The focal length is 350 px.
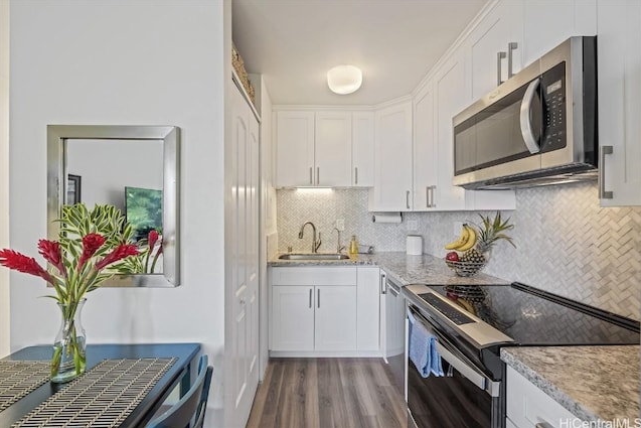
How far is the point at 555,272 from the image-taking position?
5.61 ft

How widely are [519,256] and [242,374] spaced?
1.74 meters

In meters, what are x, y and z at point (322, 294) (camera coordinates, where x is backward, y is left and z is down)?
(-3.11, -0.02, 0.72)

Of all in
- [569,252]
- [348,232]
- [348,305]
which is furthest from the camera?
[348,232]

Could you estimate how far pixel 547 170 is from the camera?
47.1 inches

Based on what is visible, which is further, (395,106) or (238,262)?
(395,106)

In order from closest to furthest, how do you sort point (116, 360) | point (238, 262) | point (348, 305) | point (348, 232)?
point (116, 360) → point (238, 262) → point (348, 305) → point (348, 232)

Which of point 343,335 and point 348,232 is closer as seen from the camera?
point 343,335

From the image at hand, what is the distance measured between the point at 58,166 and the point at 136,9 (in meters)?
0.78

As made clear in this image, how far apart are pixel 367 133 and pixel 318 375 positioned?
228 centimetres

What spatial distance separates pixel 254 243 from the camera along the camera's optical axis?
245 cm

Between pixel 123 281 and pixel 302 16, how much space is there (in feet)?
5.39

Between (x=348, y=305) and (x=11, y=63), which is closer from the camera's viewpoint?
(x=11, y=63)

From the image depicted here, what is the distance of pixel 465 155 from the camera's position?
180 centimetres

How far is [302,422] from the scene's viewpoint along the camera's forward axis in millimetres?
2183

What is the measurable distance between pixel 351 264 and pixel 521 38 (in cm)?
210

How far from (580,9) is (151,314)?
78.7 inches

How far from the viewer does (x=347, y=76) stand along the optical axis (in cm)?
243

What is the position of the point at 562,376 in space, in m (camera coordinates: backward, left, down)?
(-0.87, -0.60, 0.41)

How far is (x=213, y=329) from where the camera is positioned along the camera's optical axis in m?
1.57

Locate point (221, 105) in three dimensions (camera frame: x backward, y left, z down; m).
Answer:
(-1.57, 0.45, -0.49)

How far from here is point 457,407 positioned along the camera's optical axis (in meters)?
1.32

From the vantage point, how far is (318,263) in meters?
3.09
